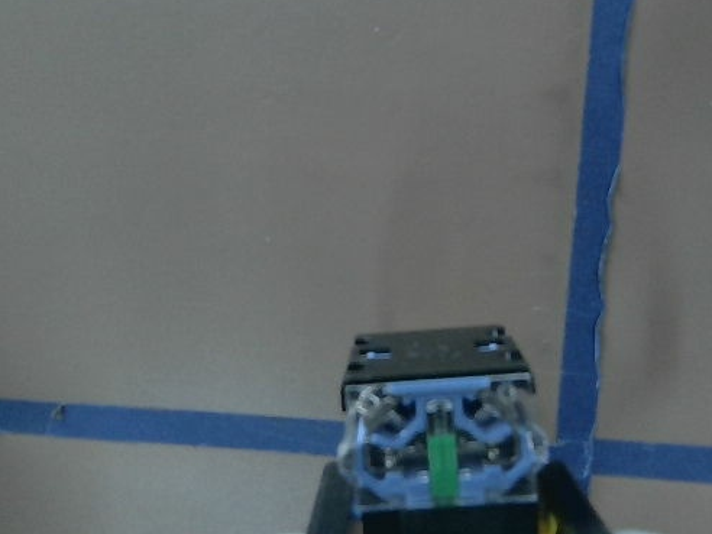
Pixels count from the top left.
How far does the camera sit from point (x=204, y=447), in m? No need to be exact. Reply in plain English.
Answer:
Close to 0.19 metres.
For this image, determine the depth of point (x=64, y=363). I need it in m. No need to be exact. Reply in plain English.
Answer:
Estimated at 0.19 metres.
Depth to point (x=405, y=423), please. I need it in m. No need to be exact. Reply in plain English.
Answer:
Roughly 0.12 metres from the viewpoint.
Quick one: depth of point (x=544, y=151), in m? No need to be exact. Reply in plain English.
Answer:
About 0.16 metres from the camera.
